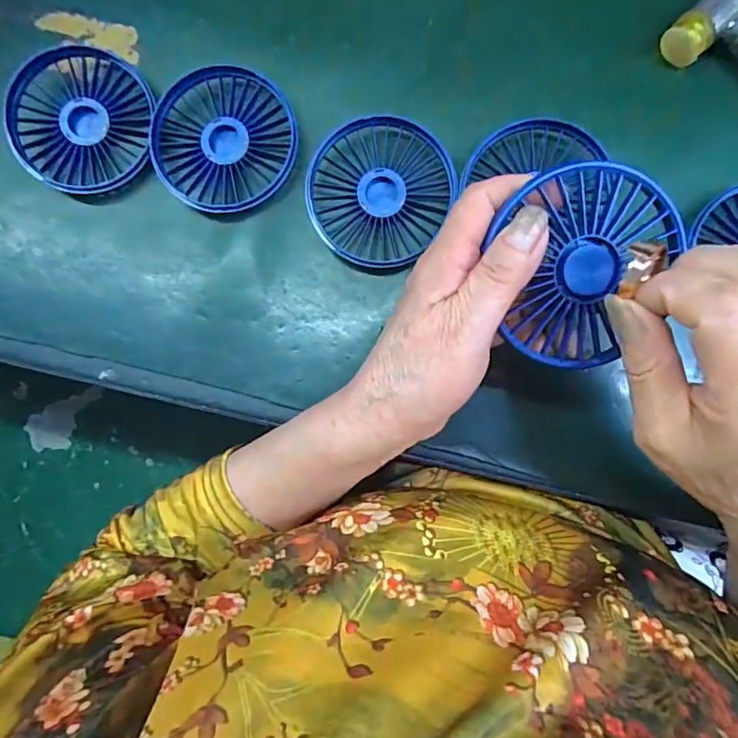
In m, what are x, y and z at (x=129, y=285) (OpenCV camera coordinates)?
(-0.153, -0.054, 0.332)

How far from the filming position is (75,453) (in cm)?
103.3

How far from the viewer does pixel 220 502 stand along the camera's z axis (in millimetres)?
268

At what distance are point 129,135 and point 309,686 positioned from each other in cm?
32.7

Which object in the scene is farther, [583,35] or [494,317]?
[583,35]

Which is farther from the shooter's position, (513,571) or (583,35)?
(583,35)

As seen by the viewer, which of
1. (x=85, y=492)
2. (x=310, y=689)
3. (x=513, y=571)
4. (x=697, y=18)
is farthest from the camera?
(x=85, y=492)

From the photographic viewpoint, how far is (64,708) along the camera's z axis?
7.27 inches

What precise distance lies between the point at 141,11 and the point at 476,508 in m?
0.37

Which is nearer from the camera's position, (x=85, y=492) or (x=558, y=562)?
(x=558, y=562)

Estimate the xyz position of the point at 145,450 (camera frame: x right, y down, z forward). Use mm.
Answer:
(-444, 162, 1034)

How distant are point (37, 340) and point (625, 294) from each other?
338 millimetres

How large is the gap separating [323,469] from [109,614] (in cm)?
11.5

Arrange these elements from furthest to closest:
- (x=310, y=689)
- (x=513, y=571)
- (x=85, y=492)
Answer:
(x=85, y=492)
(x=513, y=571)
(x=310, y=689)

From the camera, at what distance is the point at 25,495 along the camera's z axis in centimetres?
102.9

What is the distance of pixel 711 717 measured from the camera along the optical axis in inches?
7.33

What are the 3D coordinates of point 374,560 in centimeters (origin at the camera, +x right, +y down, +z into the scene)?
(0.2, 8.2, 22.3)

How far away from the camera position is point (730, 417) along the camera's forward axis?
177 mm

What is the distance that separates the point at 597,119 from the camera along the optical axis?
32.7cm

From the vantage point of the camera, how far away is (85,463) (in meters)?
1.04

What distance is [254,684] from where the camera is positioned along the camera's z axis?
17.1 cm

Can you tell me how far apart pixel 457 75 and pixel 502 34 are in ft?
0.13

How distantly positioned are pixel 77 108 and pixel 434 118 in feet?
0.74
